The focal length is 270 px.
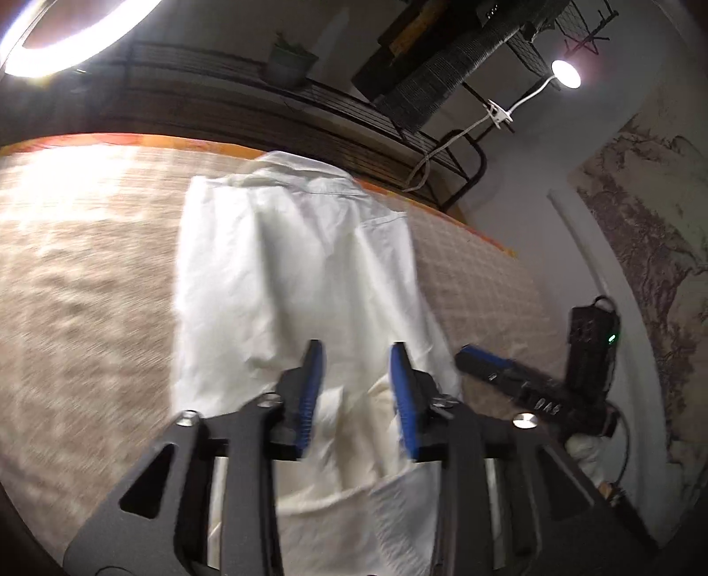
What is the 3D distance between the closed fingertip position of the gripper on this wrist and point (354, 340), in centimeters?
9.5

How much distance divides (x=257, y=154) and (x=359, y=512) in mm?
379

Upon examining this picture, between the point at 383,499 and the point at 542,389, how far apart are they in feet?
0.51

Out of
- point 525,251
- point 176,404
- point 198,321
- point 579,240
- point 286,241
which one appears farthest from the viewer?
point 525,251

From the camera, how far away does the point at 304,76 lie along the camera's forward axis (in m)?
0.66

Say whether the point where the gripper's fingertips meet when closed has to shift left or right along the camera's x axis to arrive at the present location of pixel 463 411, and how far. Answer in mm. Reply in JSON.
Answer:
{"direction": "right", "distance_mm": 34}

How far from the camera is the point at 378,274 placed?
0.27 meters

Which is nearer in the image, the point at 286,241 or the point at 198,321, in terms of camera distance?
the point at 198,321

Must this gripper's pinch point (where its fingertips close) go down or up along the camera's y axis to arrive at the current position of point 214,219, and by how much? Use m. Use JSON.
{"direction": "up", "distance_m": 0.086}

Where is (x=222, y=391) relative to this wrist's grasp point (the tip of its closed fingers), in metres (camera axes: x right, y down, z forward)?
(-0.084, 0.037, 0.017)

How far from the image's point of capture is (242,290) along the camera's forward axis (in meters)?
0.17

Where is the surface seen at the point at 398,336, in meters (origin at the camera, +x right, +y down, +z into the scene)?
(0.040, 0.053, 0.250)

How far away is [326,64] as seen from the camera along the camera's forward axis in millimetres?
941

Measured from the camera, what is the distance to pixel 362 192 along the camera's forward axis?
328 mm

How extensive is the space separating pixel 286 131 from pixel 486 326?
0.97m

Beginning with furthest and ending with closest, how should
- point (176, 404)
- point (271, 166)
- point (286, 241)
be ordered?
1. point (271, 166)
2. point (286, 241)
3. point (176, 404)

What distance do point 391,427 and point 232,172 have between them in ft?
0.97

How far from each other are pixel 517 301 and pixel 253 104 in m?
1.16

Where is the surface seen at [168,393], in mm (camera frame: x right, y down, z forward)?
(-121, 74, 135)

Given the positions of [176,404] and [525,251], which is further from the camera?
[525,251]

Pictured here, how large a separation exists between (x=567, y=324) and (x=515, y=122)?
3.734 ft

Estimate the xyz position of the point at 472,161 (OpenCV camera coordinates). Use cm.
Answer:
(72.0, -72.5, 144.7)

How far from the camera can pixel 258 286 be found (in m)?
0.18

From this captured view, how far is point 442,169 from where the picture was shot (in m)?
1.62

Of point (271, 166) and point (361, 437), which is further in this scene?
point (271, 166)

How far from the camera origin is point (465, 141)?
140.6 centimetres

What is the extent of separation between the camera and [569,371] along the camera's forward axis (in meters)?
0.20
